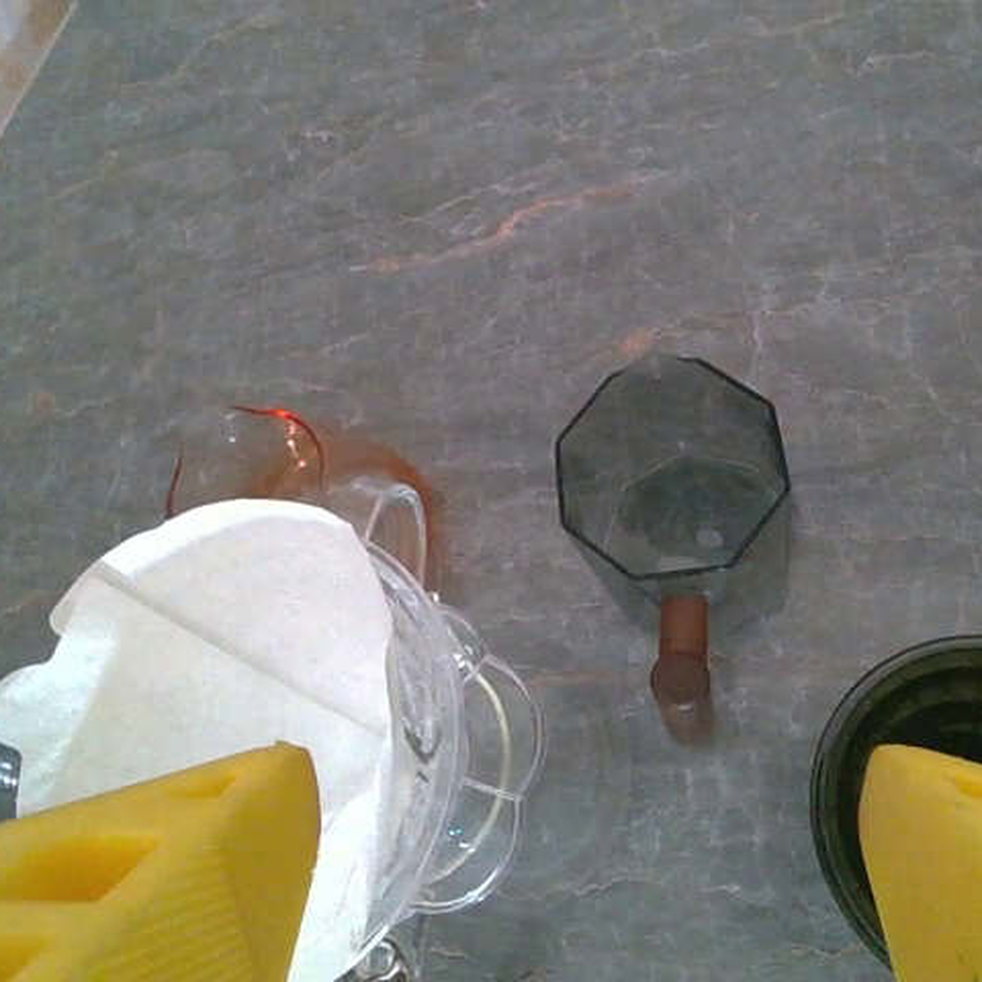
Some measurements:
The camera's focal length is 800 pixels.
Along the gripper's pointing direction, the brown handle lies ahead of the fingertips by 13.4 centimeters.
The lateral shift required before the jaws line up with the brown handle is 3.0 centimeters to the right.
